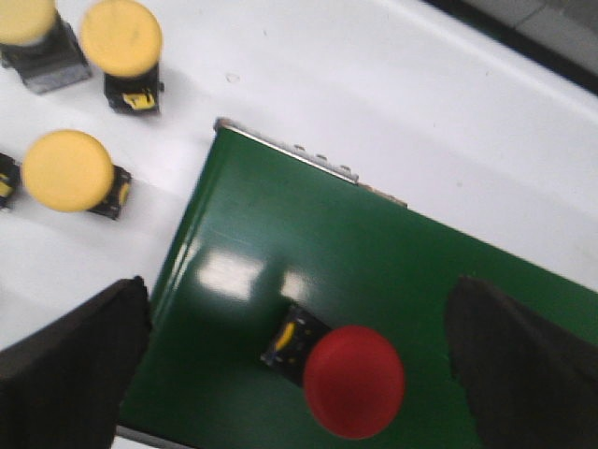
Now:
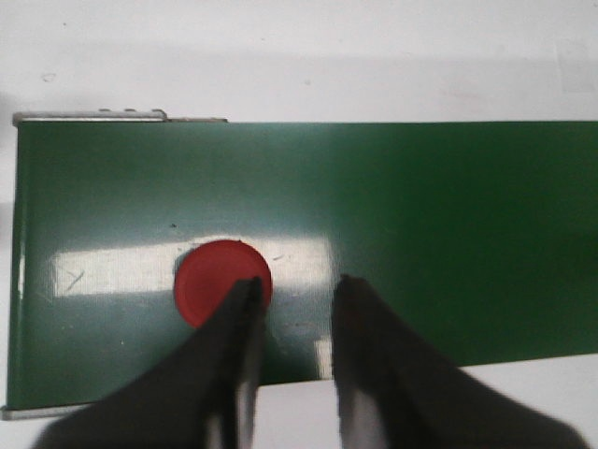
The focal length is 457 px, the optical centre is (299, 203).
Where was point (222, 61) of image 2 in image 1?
[392, 130]
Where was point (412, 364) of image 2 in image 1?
on the gripper
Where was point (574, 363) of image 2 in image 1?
out of view
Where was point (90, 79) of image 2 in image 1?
[269, 96]
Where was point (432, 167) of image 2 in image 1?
[573, 332]
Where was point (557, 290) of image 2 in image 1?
out of view
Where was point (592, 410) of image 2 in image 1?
out of view
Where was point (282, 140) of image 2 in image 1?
[449, 246]
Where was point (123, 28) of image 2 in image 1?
[317, 62]
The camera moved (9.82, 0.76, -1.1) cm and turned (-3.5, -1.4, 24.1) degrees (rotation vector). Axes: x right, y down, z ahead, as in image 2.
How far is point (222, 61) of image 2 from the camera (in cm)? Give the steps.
In image 1: (392, 130)
Lens distortion: small
Without the rotation = (392, 130) rotated by (3.5, 1.4, -24.1) degrees = (360, 67)
Disparity in x = 360 - 222 = 138 px
Pixels from centre = 360 - 299 = 61 px
Depth = (focal length · move right - pixels from centre · move ahead) / disparity = (457 · 9.82 - 61 · (-1.1)) / 138 = (4487.74 - (-67.1)) / 138 = 4554.84 / 138 = 33.0 cm
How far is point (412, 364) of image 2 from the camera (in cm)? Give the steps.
In image 1: it moves with the camera, so can't triangulate
Depth by eye ≈ 7.7 cm
